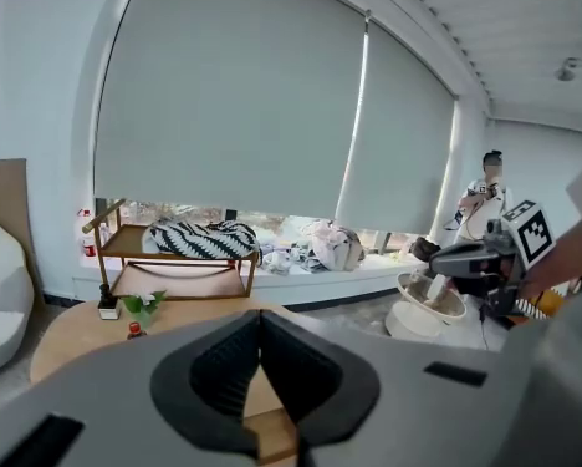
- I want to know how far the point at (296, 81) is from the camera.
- 1.016 meters
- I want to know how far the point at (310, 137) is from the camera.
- 1.202 meters
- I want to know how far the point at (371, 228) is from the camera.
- 1.770 meters
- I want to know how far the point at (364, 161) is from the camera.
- 1.461 meters
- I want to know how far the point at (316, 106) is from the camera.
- 1.133 meters
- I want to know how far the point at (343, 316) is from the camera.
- 1.588 meters
